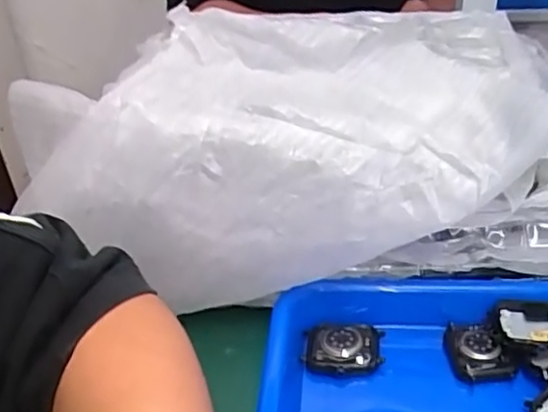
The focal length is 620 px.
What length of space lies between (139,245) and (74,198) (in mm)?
45

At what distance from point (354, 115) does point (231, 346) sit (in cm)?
16.3

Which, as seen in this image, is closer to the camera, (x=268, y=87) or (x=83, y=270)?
(x=83, y=270)

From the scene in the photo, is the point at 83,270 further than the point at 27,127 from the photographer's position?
No

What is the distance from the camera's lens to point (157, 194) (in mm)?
363

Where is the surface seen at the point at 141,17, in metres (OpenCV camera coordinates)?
(-0.275, -0.392, 1.357)

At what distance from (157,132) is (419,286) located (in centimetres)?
18.3

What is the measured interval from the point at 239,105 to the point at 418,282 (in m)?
0.15

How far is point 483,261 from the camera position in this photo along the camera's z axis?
14.90 inches

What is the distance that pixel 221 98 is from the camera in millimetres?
367

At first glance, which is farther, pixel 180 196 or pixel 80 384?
pixel 180 196

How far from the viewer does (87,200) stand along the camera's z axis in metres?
0.37

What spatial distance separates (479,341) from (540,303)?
0.157 feet

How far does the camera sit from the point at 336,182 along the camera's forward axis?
1.144ft

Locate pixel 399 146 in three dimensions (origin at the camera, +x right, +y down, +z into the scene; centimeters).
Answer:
(7.0, -3.3, 34.3)

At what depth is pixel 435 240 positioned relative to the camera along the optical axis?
1.248ft

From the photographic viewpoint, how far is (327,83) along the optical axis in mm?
375

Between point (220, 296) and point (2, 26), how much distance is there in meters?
1.16

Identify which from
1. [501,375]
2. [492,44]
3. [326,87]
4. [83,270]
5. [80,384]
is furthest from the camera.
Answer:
[492,44]

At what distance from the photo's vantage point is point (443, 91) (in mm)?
374

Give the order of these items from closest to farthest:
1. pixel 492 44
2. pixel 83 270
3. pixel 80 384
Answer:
1. pixel 80 384
2. pixel 83 270
3. pixel 492 44

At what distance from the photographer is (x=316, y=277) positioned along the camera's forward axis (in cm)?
37.2

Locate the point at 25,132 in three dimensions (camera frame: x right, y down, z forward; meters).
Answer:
(-0.143, -0.042, 0.375)
